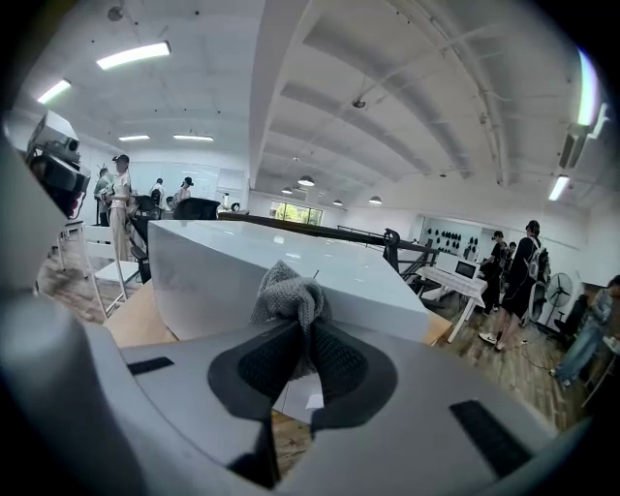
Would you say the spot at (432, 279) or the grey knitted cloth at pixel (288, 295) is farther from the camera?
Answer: spot at (432, 279)
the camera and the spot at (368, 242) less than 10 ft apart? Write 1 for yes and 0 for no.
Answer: 1
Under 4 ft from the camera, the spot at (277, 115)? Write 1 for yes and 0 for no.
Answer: 0
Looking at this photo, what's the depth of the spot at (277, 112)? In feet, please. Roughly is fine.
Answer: 10
